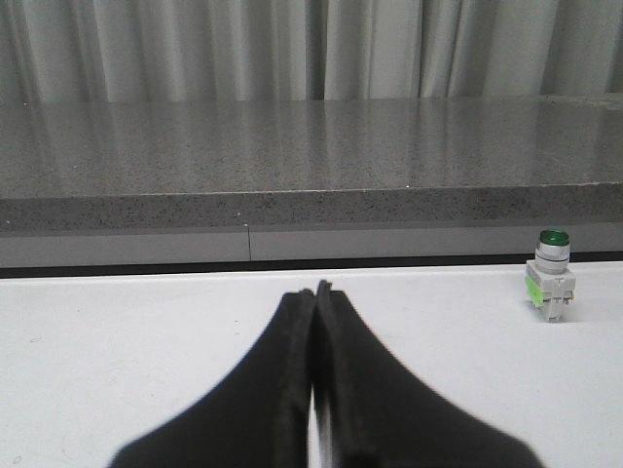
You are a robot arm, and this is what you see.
depth from camera for the surface at (278, 86)
about 44.7 inches
How long would a straight line from the surface at (278, 86) to the surface at (321, 186) be?
about 26.6 inches
Let me know whether the surface at (321, 186) is farther from the camera than 40 inches. (Y/N)
N
I need to know which is nearer the camera, the surface at (247, 88) or the surface at (29, 230).
the surface at (29, 230)
Is the surface at (118, 300) at a shallower depth than the surface at (262, 86)? (Y/N)
Y
Can you tell if the surface at (604, 259) is more than 30 inches away from the camera? (Y/N)
N
Determine the distance from the surface at (262, 86) to the surface at (118, 300).
about 29.5 inches
The surface at (247, 88) to the surface at (604, 259), how far?
about 32.2 inches
